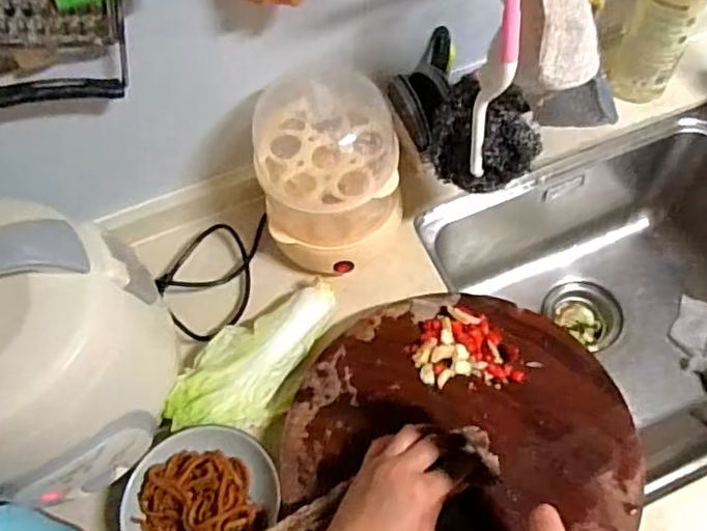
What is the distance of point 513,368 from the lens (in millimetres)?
586

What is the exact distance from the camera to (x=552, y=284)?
3.025ft

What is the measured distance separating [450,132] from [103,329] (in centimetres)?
33.7

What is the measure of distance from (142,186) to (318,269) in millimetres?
215

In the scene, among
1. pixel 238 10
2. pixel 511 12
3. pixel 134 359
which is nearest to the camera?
pixel 511 12

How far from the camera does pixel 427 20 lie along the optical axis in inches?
26.39

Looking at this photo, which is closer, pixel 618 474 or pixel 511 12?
pixel 511 12

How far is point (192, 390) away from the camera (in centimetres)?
59.2

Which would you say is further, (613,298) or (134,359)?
(613,298)

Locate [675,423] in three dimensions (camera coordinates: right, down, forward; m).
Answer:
(0.425, 0.209, 0.797)

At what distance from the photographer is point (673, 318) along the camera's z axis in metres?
0.86

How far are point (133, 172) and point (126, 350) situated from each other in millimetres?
255

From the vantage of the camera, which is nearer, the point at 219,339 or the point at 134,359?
the point at 134,359

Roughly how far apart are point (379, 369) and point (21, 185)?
0.39 m

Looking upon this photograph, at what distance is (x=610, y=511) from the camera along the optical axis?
522 millimetres

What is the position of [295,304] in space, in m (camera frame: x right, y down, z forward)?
(-0.058, 0.041, 0.641)

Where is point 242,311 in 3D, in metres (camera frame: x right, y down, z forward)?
(-0.119, 0.051, 0.684)

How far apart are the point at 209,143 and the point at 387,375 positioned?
12.66 inches

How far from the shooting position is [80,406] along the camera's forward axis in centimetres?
48.2

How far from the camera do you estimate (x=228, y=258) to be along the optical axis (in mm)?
723

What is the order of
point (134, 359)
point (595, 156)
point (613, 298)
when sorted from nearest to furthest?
1. point (134, 359)
2. point (595, 156)
3. point (613, 298)

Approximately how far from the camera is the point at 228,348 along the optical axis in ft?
2.08

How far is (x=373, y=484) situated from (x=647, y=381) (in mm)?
523
